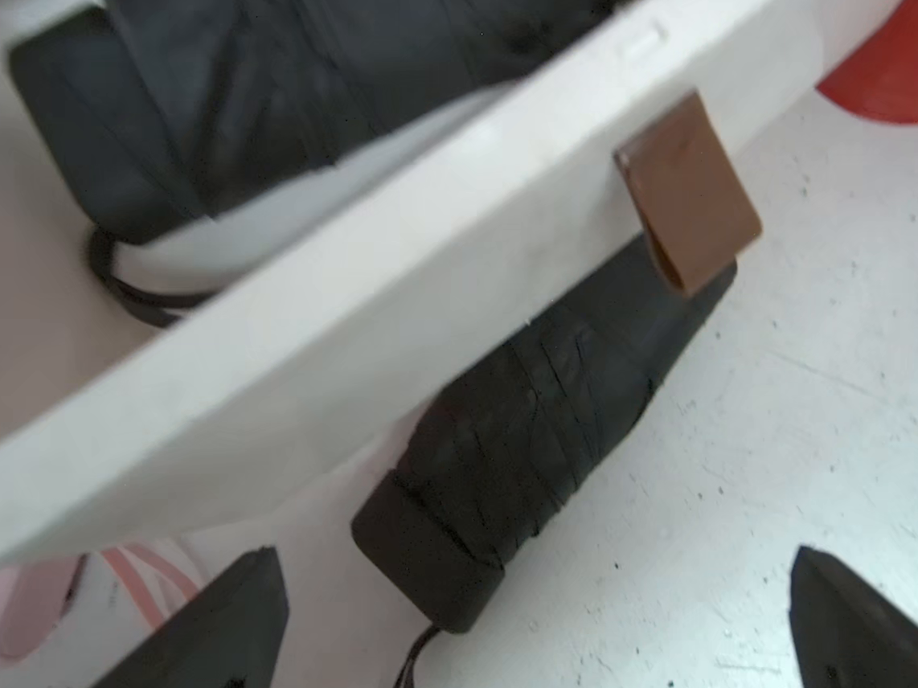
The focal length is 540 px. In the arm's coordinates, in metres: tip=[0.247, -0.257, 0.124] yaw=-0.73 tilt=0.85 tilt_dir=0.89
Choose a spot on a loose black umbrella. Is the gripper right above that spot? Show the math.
Loose black umbrella: at (525, 422)
Where the gripper would land: (551, 545)
Offset right in the image ≈ -0.007 m
Offset up in the image ≈ 0.038 m
Image right, in the arm's axes = (cos(yaw), sin(yaw)) = (cos(-0.73), sin(-0.73)) = (0.745, -0.667)
Image up, in the arm's axes = (-sin(yaw), cos(yaw)) = (0.667, 0.745)
Move = offset right × image right + offset up × image up = -0.007 × (0.745, -0.667) + 0.038 × (0.667, 0.745) = (0.020, 0.033) m
New position = tip + move = (0.247, -0.257) + (0.020, 0.033) = (0.267, -0.224) m
Distance to move = √(0.020² + 0.033²) = 0.039 m
Lined up (within 0.02 m)? 0.039 ≥ 0.02, so no
